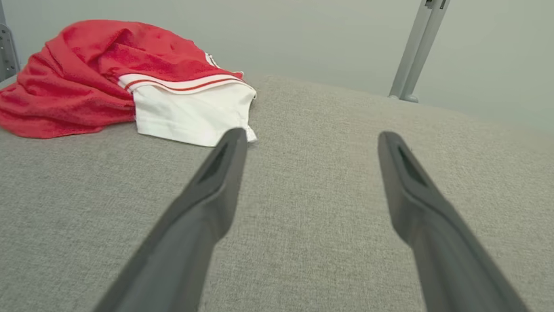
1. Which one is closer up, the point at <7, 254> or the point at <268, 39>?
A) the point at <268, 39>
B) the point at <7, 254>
B) the point at <7, 254>
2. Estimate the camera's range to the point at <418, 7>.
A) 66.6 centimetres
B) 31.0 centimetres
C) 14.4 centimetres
A) 66.6 centimetres
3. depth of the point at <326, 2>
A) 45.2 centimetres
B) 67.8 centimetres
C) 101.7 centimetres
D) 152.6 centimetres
B) 67.8 centimetres
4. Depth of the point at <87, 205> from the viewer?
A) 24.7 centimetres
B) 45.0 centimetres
A) 24.7 centimetres
